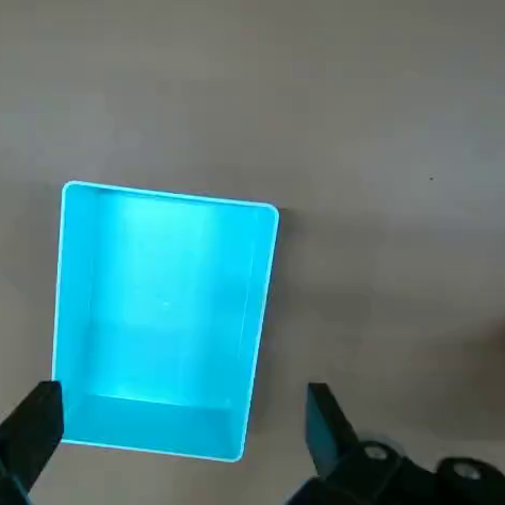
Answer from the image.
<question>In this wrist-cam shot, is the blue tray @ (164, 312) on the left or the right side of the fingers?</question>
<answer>With respect to the fingers, the blue tray @ (164, 312) is located on the left.</answer>
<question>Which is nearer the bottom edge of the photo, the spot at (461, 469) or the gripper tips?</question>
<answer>The spot at (461, 469) is closer to the bottom edge than the gripper tips.</answer>
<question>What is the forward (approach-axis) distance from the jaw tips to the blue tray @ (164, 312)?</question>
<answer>Only counting the approach direction, the blue tray @ (164, 312) is forward of the fingertip plane by 16.3 inches.</answer>
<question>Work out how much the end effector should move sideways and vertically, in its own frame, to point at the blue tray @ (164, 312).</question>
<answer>In the gripper's frame, pointing the fingers straight at the blue tray @ (164, 312) calls for a shift of 2.4 inches left and 3.3 inches down.</answer>
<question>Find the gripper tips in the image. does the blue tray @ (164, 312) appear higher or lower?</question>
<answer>The blue tray @ (164, 312) is higher in the image.</answer>
